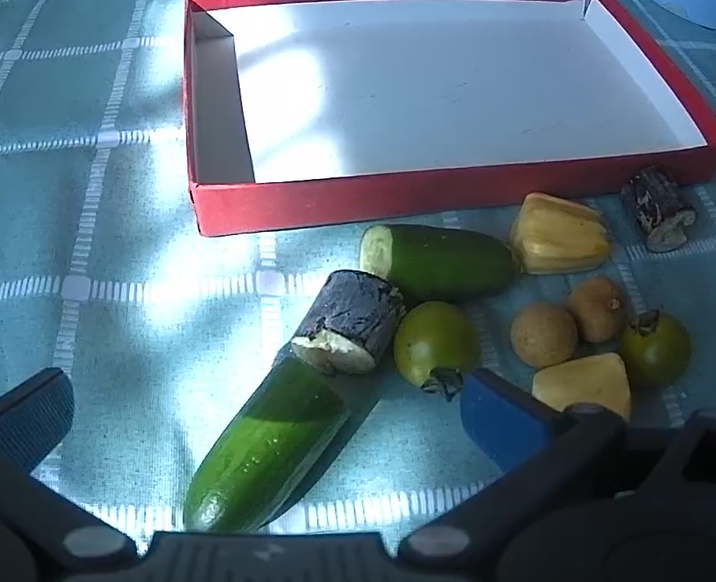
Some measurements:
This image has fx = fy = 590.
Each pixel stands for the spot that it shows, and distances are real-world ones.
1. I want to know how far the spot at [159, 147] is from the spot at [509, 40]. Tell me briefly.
Somewhere around 0.254m.
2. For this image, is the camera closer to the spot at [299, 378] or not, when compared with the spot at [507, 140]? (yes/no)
yes
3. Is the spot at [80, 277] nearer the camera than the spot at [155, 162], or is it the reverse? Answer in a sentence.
The nearer one is the spot at [80, 277].
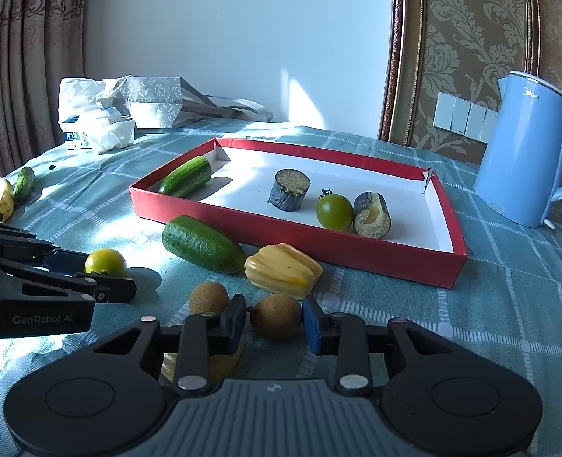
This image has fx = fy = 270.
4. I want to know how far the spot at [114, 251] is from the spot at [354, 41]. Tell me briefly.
Somewhere around 0.716m.
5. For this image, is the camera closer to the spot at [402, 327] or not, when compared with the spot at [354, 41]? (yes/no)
yes
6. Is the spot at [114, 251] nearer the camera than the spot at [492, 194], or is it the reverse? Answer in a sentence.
The nearer one is the spot at [114, 251].
